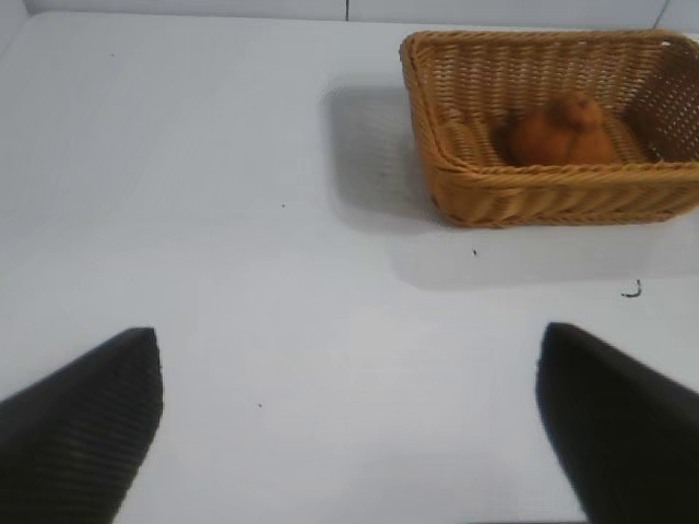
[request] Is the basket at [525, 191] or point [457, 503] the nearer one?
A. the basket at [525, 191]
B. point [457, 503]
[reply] B
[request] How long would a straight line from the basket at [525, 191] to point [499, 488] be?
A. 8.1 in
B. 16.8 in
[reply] A
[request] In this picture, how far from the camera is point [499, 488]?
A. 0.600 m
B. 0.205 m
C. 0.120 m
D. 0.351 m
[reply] D
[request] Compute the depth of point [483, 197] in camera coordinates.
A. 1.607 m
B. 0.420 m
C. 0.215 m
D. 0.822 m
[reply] B
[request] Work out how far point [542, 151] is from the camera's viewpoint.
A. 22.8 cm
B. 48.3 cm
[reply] B
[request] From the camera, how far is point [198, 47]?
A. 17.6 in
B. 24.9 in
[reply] B
